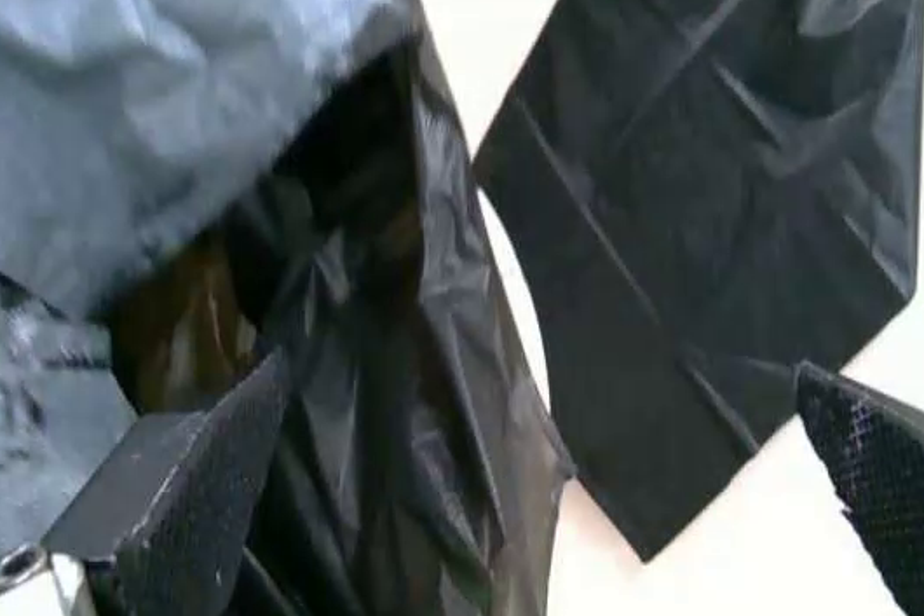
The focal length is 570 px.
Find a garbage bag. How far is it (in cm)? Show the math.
Position in the image: (698, 159)
Edge pixels: (510, 234), (915, 252)
Span in pixels = sqrt((915 - 510)**2 + (252 - 234)**2) = 405 px
Physical span ~ 29.2 cm
Depth = focal length * physical span / span in pixels = 570 * 29.2 / 405 = 41.1 cm
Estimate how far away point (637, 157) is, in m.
0.44
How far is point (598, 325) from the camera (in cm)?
46.3
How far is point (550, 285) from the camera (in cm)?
48.4
